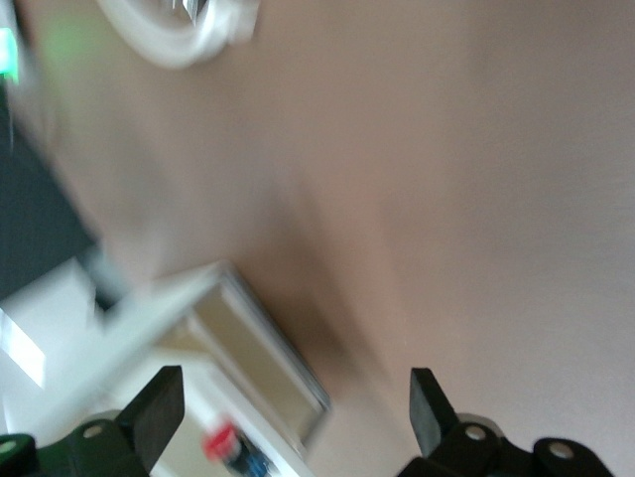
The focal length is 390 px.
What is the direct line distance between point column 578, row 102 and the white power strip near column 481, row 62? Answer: I can't answer that: there isn't a white power strip in the photo.
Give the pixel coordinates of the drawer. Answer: column 248, row 358
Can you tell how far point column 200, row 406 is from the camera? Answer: 436 mm
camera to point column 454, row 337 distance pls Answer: 363 mm
